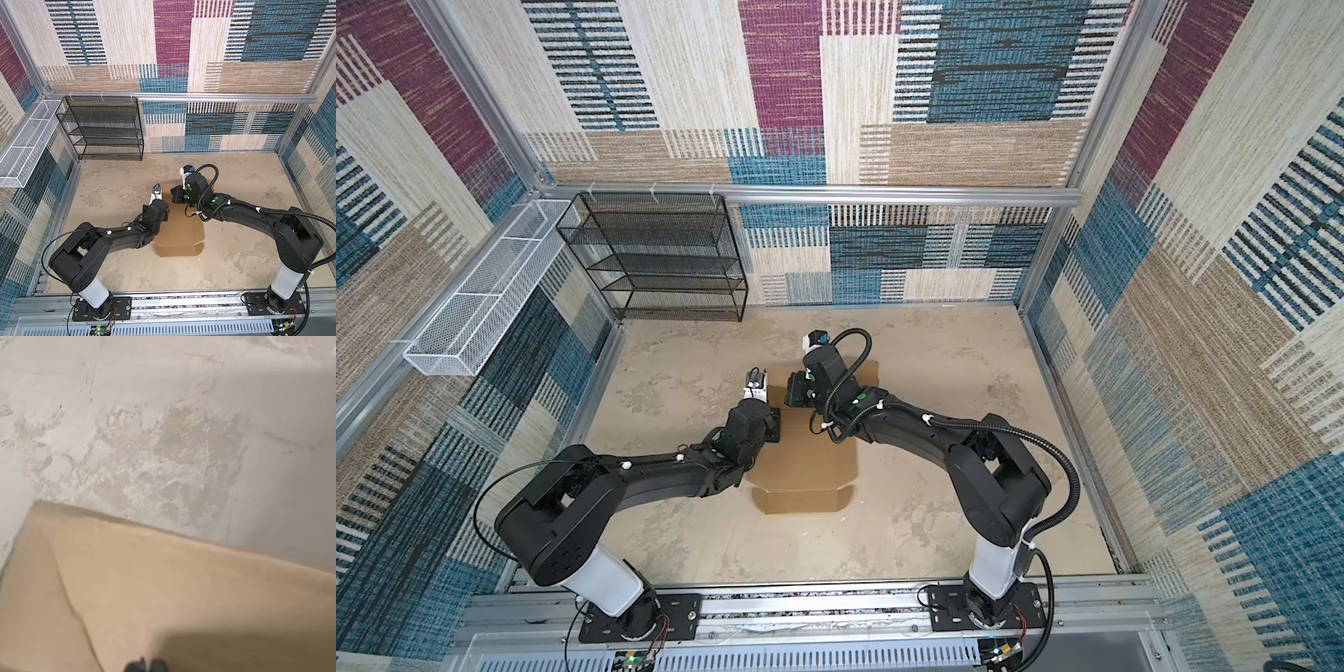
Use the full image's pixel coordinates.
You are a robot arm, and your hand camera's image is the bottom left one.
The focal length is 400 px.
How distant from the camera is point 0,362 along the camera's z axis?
45.7cm

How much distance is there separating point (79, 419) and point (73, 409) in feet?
0.046

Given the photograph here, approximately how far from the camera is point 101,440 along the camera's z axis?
0.338 metres

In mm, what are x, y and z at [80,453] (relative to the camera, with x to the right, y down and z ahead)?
(-77, -42, 346)

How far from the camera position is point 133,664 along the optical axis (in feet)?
0.310

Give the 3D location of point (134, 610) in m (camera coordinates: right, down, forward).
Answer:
(-0.009, 0.025, 0.105)

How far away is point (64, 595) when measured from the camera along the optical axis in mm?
112

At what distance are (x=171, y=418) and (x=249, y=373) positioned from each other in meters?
0.065

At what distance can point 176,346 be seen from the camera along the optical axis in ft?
1.068

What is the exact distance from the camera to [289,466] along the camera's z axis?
253 mm

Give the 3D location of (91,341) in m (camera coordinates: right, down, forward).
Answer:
(-0.077, -0.151, 0.383)

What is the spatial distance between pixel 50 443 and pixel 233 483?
0.621 ft

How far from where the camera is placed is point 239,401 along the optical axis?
0.925 ft

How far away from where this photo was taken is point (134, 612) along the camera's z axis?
10.5cm

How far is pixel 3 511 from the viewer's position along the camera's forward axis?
14.85 inches
